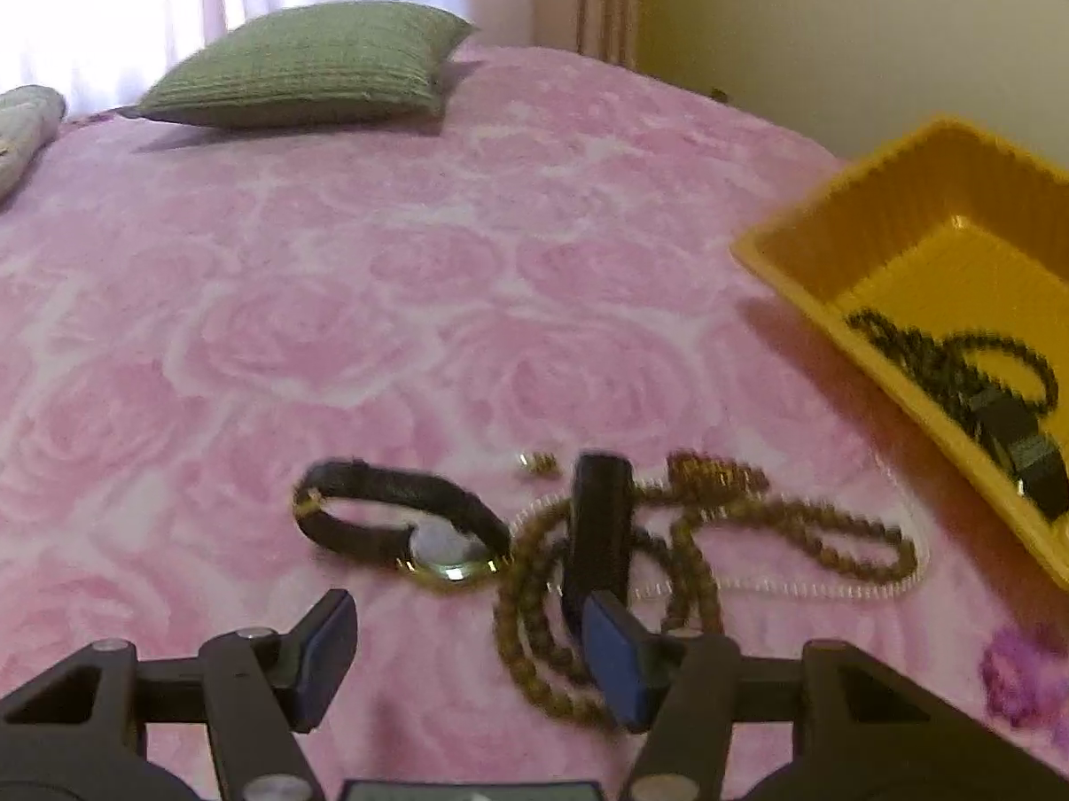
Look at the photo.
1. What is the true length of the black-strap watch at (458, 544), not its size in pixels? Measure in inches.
3.0 inches
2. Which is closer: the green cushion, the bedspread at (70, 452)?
the bedspread
